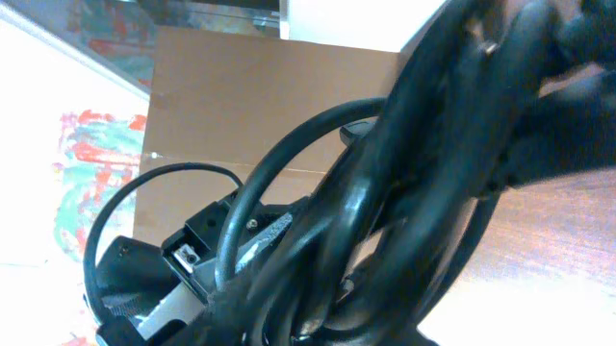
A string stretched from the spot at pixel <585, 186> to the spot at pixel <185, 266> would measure 410 mm.
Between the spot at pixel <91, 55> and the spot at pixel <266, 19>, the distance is 1226 mm.
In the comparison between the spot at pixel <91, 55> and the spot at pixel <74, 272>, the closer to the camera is the spot at pixel <91, 55>.
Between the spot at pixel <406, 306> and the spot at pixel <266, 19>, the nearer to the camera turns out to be the spot at pixel <406, 306>.
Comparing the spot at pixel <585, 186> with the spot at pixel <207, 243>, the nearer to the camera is the spot at pixel <207, 243>.
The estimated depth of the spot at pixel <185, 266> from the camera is 198 mm.
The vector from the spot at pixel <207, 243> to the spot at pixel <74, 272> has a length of 2759 mm.
